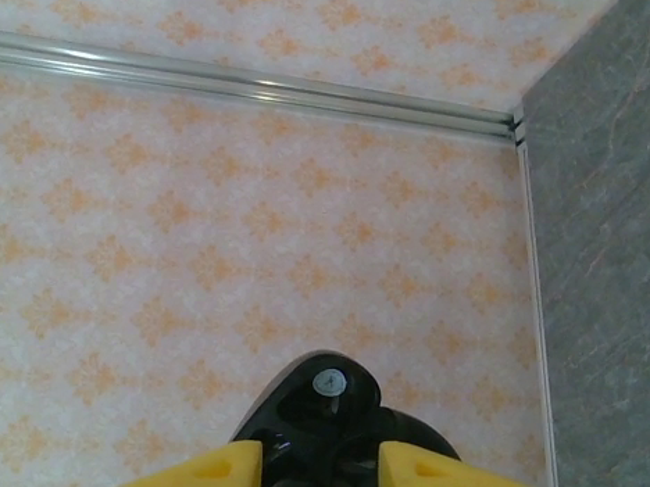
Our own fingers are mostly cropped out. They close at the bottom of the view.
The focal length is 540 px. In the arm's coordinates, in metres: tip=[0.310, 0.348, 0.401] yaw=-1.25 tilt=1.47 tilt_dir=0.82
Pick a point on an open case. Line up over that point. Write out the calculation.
Open case: at (338, 407)
Spot straight below the gripper: right of the image
Gap right in the image ≈ -0.017 m
Gap up in the image ≈ 0.017 m
Image right, in the arm's axes = (cos(yaw), sin(yaw)) = (cos(-1.25), sin(-1.25)) = (0.315, -0.949)
Image up, in the arm's axes = (-sin(yaw), cos(yaw)) = (0.949, 0.315)
Move = gap right * image right + gap up * image up = -0.017 * (0.315, -0.949) + 0.017 * (0.949, 0.315) = (0.011, 0.021) m
Target = tip + move = (0.310, 0.348) + (0.011, 0.021) = (0.321, 0.369) m
Distance to move = sqrt(0.011^2 + 0.021^2) = 0.024 m
Lined up already (within 0.02 m)? 0.024 >= 0.02, so no
